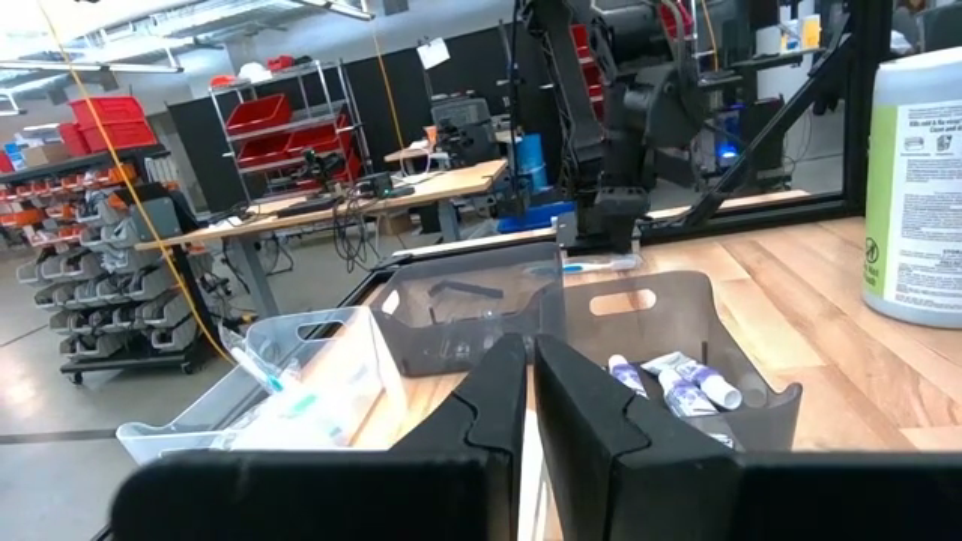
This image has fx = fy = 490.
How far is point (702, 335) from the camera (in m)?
0.413
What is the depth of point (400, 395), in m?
0.474
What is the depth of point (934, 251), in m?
0.381
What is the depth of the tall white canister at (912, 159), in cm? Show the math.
Physical span ≈ 21.2 cm
Endpoints: (912, 57), (912, 322)
Span in the image = 322 - 57 = 265 px
Distance from the camera = focal length · physical span / span in the image = 490 · 21.2 / 265 = 39.2 cm
